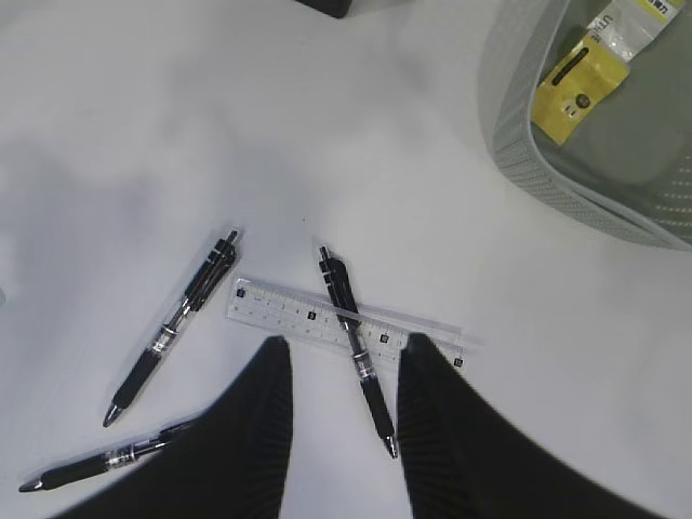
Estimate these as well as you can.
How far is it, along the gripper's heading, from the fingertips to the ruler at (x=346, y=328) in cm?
19.4 centimeters
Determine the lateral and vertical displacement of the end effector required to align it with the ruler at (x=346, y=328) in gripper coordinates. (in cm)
right 0.5 centimeters, down 12.5 centimeters
